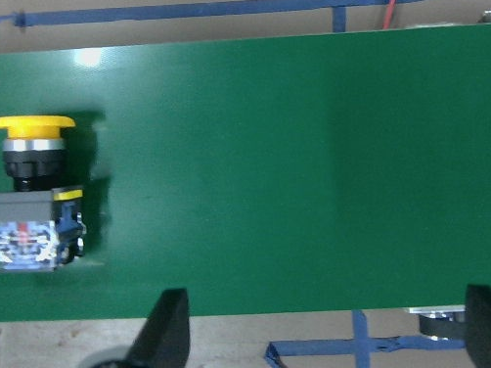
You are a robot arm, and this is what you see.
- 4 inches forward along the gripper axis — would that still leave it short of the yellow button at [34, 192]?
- No
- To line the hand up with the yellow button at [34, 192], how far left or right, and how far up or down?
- Left by 5.6 inches, then up by 0.8 inches
